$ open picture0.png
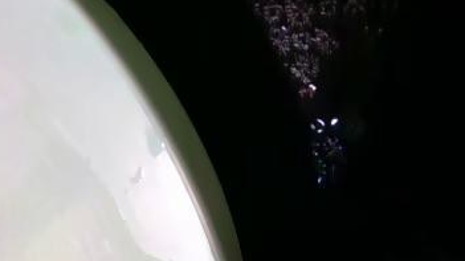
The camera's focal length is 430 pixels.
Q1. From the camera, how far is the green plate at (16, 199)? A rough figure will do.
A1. approx. 11 centimeters

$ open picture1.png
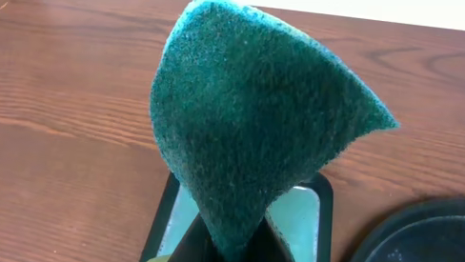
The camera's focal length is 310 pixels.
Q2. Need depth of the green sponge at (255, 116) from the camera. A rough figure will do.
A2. approx. 7 centimeters

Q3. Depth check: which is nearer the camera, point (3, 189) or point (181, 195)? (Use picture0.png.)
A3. point (181, 195)

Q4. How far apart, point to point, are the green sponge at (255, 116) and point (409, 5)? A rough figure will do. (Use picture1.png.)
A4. approx. 60 centimeters

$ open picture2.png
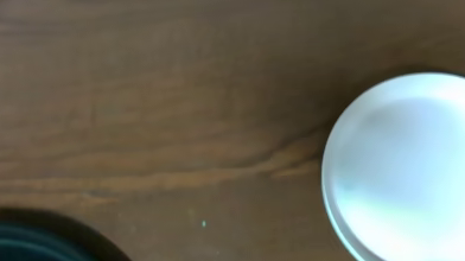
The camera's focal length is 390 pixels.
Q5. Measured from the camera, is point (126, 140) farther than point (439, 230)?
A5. yes

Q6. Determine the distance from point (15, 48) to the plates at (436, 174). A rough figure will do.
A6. approx. 45 centimeters

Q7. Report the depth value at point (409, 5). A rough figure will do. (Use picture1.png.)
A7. approx. 54 centimeters

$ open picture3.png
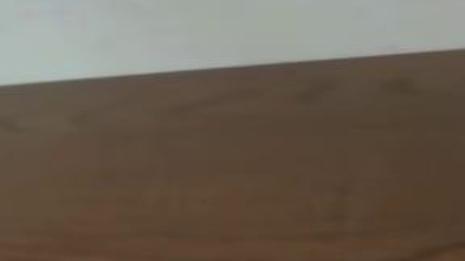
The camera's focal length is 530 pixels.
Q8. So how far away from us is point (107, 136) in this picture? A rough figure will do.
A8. approx. 51 centimeters

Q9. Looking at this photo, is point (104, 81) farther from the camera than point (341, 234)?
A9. yes

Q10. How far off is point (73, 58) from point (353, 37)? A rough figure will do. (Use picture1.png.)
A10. approx. 49 centimeters

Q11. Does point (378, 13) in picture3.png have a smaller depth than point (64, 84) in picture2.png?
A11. no

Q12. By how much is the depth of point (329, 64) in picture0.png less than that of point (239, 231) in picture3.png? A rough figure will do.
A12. 29 centimeters

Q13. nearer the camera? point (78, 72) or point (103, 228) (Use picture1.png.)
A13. point (103, 228)

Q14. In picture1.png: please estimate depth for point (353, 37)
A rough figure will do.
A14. approx. 54 centimeters

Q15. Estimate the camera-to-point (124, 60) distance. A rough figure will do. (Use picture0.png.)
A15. approx. 9 centimeters

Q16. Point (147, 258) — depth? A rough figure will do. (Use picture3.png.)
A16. approx. 36 centimeters

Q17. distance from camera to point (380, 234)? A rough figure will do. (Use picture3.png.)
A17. approx. 36 centimeters

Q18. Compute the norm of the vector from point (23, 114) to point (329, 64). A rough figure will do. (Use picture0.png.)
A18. approx. 7 centimeters

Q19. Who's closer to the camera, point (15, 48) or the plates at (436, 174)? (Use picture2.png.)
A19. the plates at (436, 174)

